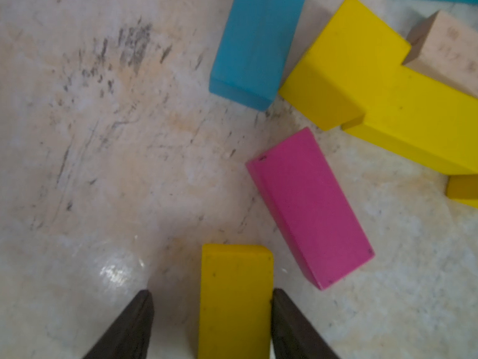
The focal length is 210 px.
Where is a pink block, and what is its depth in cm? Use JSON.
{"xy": [309, 207], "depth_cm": 8.7}
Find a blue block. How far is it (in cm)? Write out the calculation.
Position in the image: (255, 48)
Opposite edges: (222, 35), (287, 54)
Size in pixels = √((287 - 222)² + (54 - 35)²) = 68 px
Real size ≈ 2.8 cm
Depth = focal length × real size / size in pixels = 210 × 2.8 / 68 = 8.6 cm
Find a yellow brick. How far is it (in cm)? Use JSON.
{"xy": [234, 275], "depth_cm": 8.5}
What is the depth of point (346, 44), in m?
0.08
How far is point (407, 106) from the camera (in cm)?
9.2
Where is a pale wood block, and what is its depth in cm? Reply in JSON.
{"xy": [459, 57], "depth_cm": 9.5}
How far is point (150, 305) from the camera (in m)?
0.09
